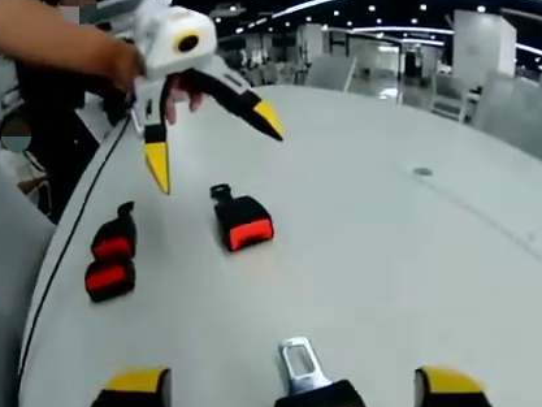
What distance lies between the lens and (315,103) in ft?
3.272

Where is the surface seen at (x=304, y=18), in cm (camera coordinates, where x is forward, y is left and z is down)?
(529.3, -70.8, -434.3)

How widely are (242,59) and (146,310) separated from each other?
6558 mm

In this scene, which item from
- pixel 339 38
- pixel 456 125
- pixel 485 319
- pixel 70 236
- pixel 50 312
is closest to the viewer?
pixel 485 319

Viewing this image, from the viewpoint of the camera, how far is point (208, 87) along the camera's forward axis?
0.917ft

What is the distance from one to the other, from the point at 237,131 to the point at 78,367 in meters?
0.620

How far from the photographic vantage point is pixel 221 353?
0.559ft

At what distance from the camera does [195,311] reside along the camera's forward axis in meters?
0.206

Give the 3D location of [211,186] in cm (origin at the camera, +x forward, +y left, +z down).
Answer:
(40.8, 9.0, -2.7)

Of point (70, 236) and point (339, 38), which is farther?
point (339, 38)

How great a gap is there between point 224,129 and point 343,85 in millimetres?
928

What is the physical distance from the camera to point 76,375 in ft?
0.484

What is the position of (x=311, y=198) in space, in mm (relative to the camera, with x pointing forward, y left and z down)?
(351, -51, -7)

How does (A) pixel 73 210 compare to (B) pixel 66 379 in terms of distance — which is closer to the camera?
(B) pixel 66 379

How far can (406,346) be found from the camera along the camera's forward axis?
0.522 feet

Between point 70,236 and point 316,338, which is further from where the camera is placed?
point 70,236

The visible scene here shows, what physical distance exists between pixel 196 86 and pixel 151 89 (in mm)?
53

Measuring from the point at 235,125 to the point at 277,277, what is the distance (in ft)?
1.982

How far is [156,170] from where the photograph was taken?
9.72 inches

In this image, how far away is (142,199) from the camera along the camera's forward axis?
402 millimetres

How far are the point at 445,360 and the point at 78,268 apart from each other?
0.383 m

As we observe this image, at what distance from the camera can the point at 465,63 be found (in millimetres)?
3313

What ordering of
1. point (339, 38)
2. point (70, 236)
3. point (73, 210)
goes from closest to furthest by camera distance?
point (70, 236) → point (73, 210) → point (339, 38)
